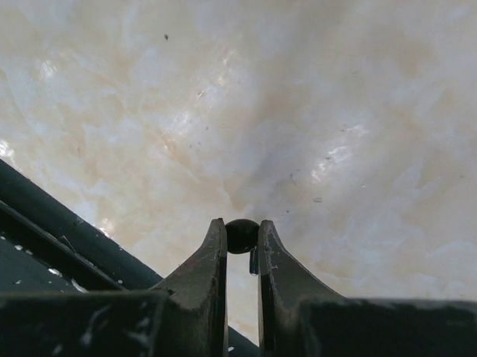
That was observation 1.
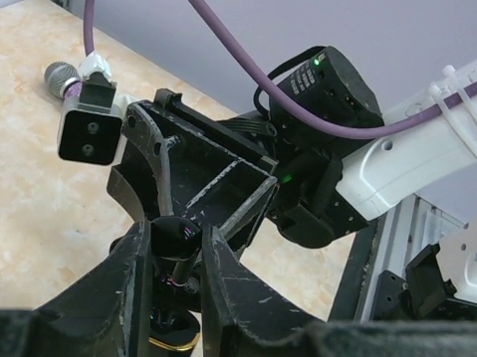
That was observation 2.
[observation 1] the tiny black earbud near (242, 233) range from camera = 0.143 m.
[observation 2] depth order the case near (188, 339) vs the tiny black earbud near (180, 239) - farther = The case.
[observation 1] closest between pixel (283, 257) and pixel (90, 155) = Pixel (283, 257).
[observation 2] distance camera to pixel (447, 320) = 0.467 m.
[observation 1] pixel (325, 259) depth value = 0.176 m.
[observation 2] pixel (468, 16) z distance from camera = 0.623 m.
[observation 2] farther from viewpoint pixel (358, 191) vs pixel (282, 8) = Pixel (282, 8).
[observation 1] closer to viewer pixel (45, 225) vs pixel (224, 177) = Pixel (224, 177).
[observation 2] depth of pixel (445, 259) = 0.473 m.
